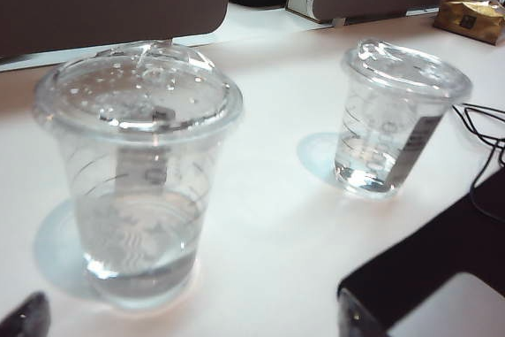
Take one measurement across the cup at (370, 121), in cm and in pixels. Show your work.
Real size ≈ 12.0 cm
Edges: (335, 170), (422, 53)
Size in pixels = √((422 − 335)² + (170 − 53)²) = 146 px
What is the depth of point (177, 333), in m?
0.219
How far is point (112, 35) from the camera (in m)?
0.504
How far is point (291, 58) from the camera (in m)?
0.621
